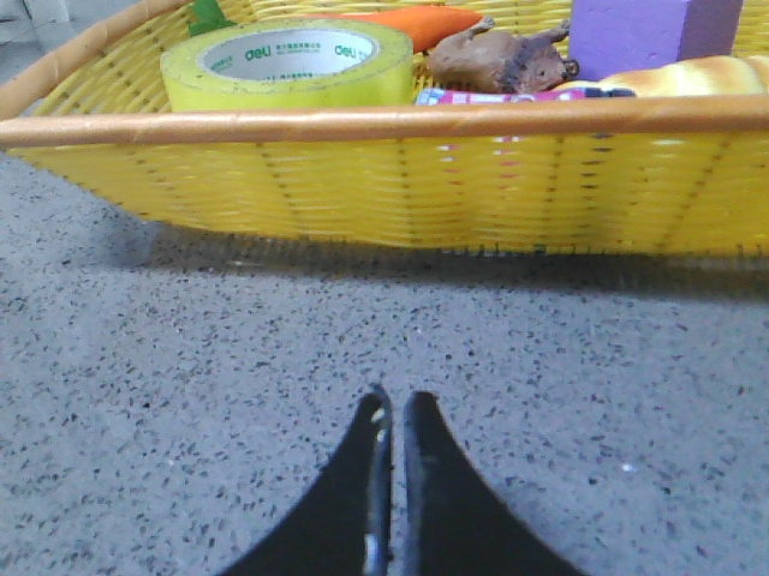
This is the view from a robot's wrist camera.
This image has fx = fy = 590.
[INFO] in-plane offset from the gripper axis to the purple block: Right: 132 mm, up: 82 mm
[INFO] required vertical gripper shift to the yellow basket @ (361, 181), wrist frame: Up: 33 mm
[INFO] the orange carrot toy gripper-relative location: Right: 19 mm, up: 89 mm, forward: 291 mm
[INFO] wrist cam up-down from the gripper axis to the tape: Up: 67 mm
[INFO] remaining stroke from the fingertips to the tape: 230 mm
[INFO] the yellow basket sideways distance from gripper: Left: 8 mm
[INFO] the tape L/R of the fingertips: Left
